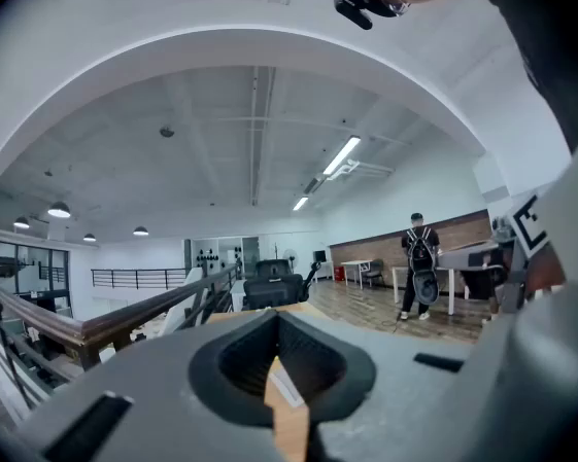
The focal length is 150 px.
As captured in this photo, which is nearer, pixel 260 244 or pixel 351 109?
pixel 351 109

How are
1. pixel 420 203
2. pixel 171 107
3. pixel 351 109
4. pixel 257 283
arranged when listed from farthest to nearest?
pixel 420 203 → pixel 351 109 → pixel 171 107 → pixel 257 283

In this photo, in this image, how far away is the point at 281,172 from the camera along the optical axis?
416.4 centimetres

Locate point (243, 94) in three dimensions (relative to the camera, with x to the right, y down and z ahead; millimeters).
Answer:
(-636, -2022, 1793)

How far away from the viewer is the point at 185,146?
8.428ft

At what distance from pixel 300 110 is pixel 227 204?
4.209 m

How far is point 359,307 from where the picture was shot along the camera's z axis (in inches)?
108.36

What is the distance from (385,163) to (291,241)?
12.946 ft

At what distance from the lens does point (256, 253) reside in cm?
575.3

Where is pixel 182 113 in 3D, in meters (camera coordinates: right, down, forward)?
(-1.649, -1.883, 1.803)

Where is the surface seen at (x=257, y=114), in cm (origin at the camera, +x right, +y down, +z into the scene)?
(-50.1, -192.0, 217.7)

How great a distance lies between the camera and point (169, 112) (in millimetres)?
1709

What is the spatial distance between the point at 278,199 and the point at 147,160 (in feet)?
14.161

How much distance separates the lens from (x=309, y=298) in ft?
12.493

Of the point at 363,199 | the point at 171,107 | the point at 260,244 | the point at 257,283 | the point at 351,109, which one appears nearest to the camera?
the point at 257,283

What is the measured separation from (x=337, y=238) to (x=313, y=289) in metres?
2.046

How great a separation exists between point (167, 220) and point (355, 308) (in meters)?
6.301

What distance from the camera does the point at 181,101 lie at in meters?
1.590

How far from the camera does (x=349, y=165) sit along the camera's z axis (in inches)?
113.28

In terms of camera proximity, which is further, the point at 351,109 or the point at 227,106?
the point at 351,109

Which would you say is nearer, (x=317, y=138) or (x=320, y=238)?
(x=317, y=138)

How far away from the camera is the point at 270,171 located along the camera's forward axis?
403.6 centimetres

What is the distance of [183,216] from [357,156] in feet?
19.009
